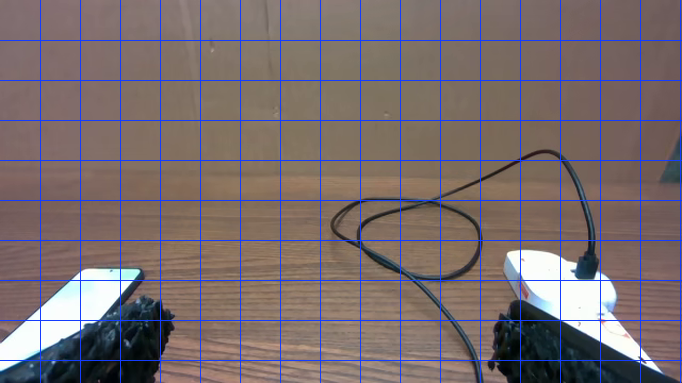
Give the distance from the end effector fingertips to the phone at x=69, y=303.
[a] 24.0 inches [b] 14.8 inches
b
